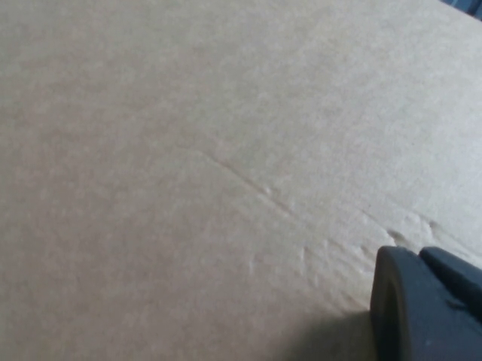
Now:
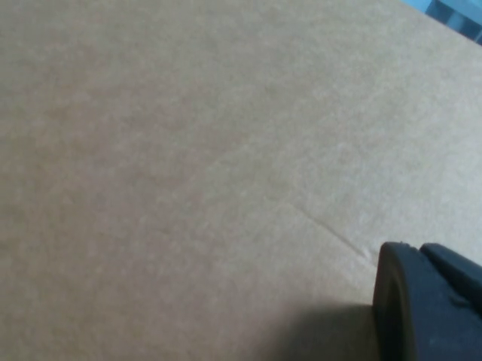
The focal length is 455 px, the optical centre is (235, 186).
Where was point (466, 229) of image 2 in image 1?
[370, 159]
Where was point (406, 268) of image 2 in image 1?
on the gripper
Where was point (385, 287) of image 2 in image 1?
on the gripper
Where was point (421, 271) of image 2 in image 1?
on the gripper
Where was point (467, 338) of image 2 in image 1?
on the gripper
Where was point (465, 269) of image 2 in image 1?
on the gripper
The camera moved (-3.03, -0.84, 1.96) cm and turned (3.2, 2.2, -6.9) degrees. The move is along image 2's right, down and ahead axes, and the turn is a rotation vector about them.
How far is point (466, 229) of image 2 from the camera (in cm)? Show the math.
In image 1: (370, 159)
Lens distortion: small
Without the rotation = (370, 159) rotated by (-3.2, -2.2, 6.9) degrees = (352, 200)
Shift in x = 352 - 466 = -114 px
Pixels from centre = 352 - 235 = 117 px
Depth = (focal length * move right - pixels from centre * move ahead) / shift = (455 * (-3.03) - 117 * 1.96) / (-114) = (-1378.65 - 229.32) / (-114) = -1607.97 / (-114) = 14.1 cm
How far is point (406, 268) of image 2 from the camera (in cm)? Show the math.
In image 1: it moves with the camera, so can't triangulate
Depth: about 10.0 cm
